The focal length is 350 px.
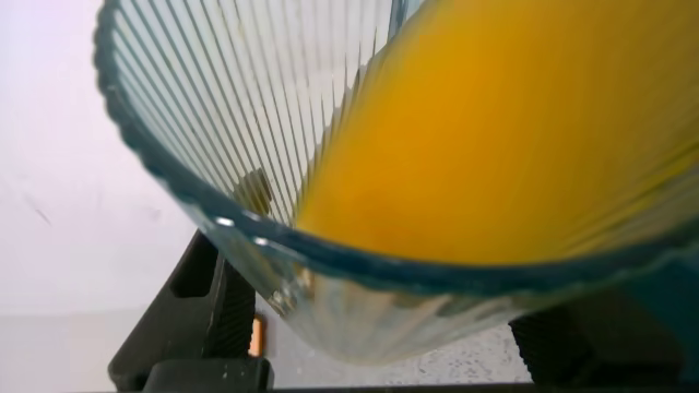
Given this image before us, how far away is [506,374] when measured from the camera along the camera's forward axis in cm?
26.5

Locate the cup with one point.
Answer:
[218, 120]

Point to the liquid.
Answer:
(513, 142)
